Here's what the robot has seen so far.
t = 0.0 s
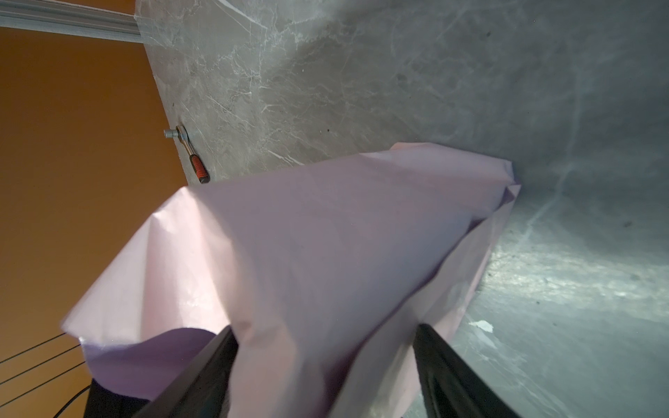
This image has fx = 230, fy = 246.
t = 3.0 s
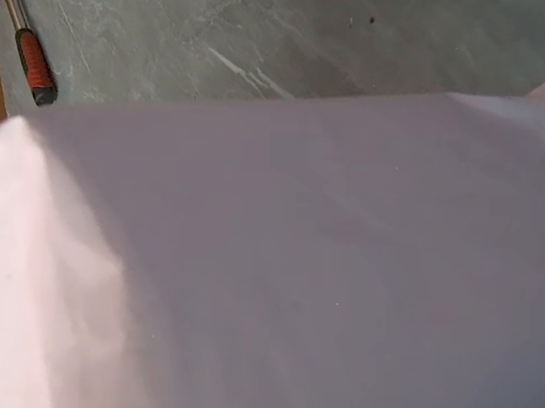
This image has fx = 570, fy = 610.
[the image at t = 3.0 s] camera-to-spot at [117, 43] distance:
36.8 cm
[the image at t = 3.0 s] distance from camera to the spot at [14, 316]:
8.3 cm
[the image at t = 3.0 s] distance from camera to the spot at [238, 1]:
25.8 cm
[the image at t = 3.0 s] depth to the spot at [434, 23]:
17.8 cm
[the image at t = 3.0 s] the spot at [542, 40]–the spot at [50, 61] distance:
41.8 cm
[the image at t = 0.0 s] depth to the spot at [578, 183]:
10.4 cm
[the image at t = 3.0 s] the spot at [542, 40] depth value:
15.2 cm
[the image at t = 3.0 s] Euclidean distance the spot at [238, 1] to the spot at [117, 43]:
13.9 cm
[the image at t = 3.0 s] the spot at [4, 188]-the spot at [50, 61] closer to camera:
The spot at [4, 188]
